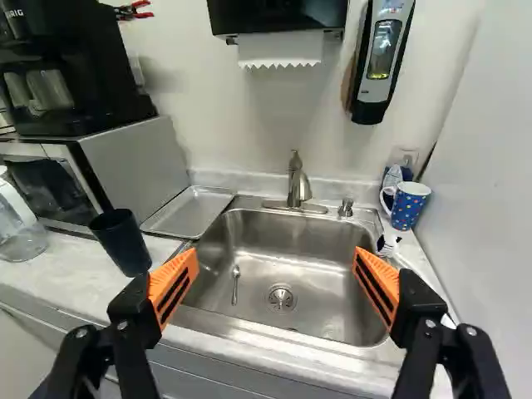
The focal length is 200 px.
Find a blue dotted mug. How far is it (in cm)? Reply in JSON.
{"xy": [407, 206], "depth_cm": 59.7}
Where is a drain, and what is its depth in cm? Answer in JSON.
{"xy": [282, 298], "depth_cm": 70.1}
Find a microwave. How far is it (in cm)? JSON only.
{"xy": [137, 167], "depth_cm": 62.4}
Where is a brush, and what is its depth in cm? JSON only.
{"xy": [386, 243], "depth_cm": 53.6}
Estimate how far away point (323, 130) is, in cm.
71.0
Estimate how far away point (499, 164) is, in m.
0.358
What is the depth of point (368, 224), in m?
0.688
